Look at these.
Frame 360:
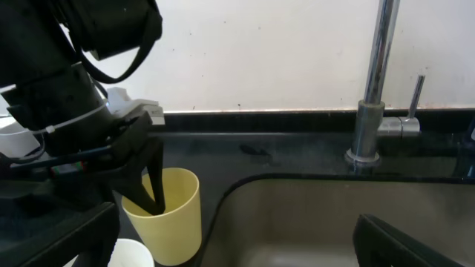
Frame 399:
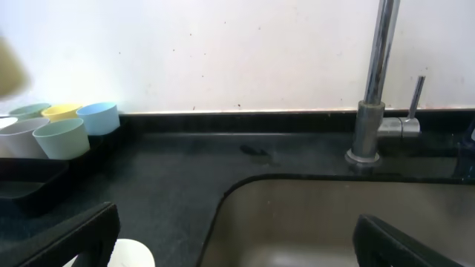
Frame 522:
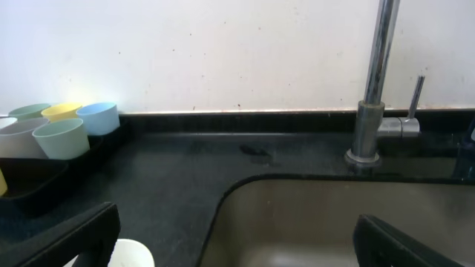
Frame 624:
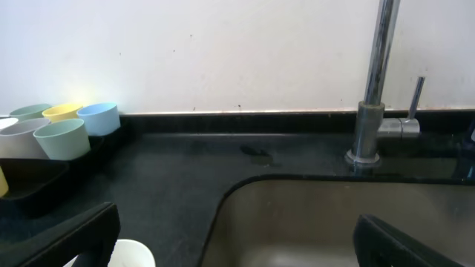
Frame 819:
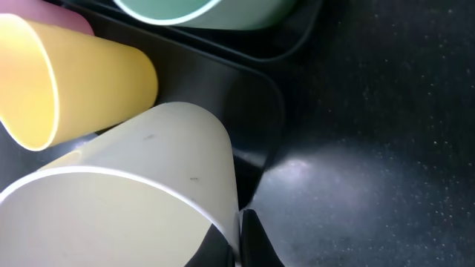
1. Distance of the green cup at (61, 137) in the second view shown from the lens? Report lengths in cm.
Approx. 39.2 centimeters.
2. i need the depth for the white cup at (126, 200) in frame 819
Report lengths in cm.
Approx. 11.1 centimeters.
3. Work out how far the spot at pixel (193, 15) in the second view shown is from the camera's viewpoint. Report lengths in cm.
Approx. 43.2 centimeters.
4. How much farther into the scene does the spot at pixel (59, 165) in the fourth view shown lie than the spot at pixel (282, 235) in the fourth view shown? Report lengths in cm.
Approx. 10.3 centimeters.
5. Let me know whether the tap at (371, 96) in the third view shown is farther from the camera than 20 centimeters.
Yes.
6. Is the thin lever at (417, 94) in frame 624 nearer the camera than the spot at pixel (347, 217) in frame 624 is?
No.
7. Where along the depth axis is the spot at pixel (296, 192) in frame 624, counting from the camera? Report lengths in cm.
Approx. 34.1 centimeters.
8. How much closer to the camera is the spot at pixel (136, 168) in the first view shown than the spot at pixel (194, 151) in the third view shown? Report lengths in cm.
26.2 centimeters.
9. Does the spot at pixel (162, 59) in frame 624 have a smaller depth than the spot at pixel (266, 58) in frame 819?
No.
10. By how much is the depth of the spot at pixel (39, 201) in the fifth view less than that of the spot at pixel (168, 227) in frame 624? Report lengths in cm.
22.3 centimeters.
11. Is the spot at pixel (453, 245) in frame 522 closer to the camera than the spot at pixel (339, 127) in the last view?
No.
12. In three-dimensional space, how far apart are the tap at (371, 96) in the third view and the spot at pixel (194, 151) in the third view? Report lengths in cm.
Approx. 31.0 centimeters.
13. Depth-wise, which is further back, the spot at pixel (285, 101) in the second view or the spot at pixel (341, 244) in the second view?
The spot at pixel (285, 101) in the second view.
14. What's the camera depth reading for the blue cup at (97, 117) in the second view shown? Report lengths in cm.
Approx. 46.9 centimeters.
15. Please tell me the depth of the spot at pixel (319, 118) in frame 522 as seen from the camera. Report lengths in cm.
Approx. 45.7 centimeters.
